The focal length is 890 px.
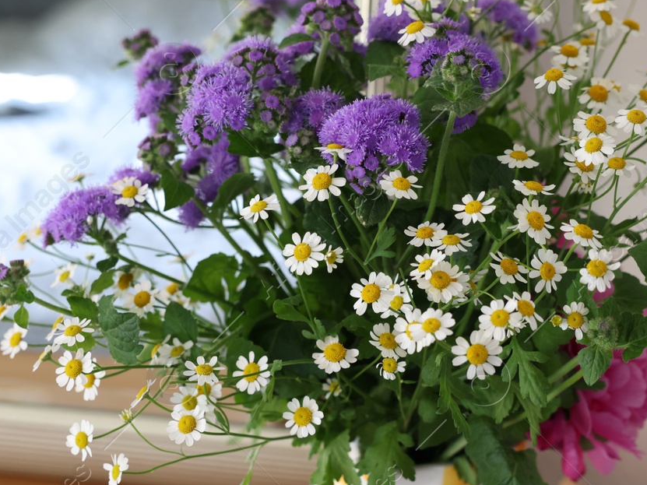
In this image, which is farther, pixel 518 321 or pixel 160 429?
pixel 160 429

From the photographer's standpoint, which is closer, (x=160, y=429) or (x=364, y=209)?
(x=364, y=209)

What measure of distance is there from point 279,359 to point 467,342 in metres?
0.13

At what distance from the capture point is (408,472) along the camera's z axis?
1.72 ft

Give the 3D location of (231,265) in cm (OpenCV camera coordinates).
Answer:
(-6, 1, 54)

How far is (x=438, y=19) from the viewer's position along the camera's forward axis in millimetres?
475

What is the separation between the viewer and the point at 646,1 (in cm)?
84

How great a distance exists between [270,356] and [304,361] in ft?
0.19

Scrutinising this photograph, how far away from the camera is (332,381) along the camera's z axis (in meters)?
0.52

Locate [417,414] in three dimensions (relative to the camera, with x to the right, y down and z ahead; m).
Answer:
(0.06, 0.11, 0.57)

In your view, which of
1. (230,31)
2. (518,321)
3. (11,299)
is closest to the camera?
(518,321)

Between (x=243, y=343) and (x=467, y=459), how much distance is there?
0.55 feet

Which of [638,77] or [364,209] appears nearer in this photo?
[364,209]

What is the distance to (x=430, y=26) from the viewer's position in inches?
17.5

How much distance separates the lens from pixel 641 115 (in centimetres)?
44

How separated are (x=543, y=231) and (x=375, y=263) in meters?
0.11

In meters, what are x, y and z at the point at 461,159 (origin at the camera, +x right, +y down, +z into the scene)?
(0.08, -0.05, 0.51)

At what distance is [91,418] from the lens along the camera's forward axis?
883 mm

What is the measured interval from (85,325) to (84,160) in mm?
401

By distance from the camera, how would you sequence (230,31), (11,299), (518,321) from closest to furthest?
(518,321) → (11,299) → (230,31)

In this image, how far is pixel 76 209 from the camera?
0.49 metres

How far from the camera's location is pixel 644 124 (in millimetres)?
441

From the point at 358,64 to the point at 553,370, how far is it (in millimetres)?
209
